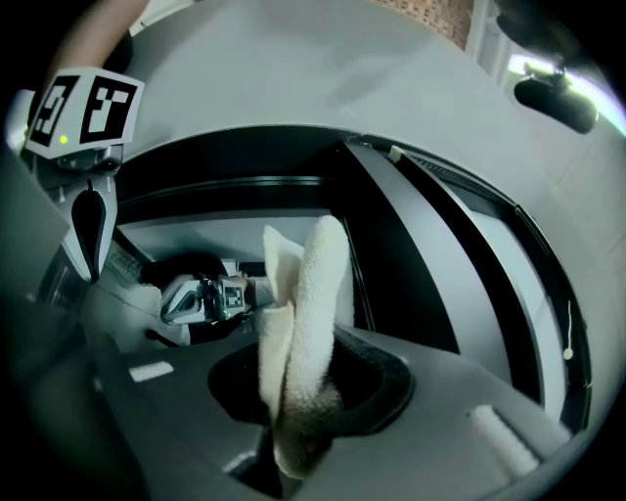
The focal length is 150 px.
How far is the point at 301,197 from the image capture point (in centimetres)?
32.8

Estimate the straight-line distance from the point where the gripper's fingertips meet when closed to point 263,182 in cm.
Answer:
28.2

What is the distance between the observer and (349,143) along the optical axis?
0.236 meters

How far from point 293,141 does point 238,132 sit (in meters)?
0.103

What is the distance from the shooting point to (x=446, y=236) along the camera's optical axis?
11.1 cm

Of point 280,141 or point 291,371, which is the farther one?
point 280,141

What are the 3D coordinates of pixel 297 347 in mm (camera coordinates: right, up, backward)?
(-11, -64, -86)

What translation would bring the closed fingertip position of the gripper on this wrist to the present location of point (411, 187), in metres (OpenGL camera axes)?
(0.128, 0.131, -0.051)

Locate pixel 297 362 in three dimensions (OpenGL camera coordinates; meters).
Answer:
(-0.011, -0.075, -0.084)

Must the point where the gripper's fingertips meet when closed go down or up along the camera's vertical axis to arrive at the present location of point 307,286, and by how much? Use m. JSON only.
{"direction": "up", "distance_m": 0.029}

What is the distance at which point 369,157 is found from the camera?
201 millimetres

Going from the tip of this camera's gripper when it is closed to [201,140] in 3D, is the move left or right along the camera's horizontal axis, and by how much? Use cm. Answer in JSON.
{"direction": "left", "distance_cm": 20.1}

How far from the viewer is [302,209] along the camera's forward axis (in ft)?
1.170

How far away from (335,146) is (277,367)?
329 mm

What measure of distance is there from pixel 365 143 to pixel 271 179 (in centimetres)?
20.5

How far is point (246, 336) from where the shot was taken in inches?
2.87

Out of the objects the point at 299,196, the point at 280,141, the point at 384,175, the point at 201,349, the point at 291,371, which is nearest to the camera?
the point at 201,349

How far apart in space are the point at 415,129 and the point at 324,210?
0.291 m

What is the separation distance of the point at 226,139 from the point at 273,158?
9.5cm

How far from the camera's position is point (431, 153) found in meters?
0.273

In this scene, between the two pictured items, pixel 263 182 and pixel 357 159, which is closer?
pixel 357 159

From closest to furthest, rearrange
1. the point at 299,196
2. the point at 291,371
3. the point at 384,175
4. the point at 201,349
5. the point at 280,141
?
the point at 201,349 → the point at 291,371 → the point at 384,175 → the point at 280,141 → the point at 299,196

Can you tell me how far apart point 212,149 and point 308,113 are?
18.8 centimetres

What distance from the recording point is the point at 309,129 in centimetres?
22.5

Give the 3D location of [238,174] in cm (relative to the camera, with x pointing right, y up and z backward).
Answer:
(-15.4, 15.2, -26.3)

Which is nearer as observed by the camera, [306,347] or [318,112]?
[306,347]

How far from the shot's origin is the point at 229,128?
200 millimetres
